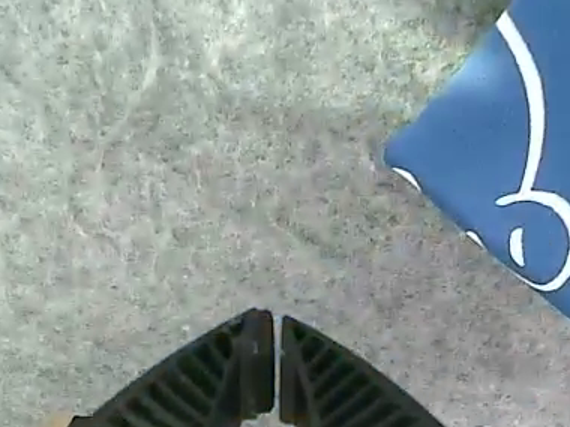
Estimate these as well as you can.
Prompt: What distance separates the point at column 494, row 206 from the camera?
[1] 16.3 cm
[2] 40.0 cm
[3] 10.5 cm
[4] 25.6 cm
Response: [1] 16.3 cm

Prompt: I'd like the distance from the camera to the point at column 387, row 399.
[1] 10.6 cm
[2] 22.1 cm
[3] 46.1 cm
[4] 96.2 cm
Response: [1] 10.6 cm

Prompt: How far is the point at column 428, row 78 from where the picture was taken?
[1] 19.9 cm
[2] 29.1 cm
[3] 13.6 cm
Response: [1] 19.9 cm

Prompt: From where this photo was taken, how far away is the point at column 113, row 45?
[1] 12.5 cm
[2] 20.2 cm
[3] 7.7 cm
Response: [2] 20.2 cm

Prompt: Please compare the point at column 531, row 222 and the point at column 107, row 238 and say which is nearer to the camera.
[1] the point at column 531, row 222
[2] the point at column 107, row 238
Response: [1] the point at column 531, row 222

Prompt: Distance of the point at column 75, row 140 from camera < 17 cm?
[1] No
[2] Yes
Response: [1] No

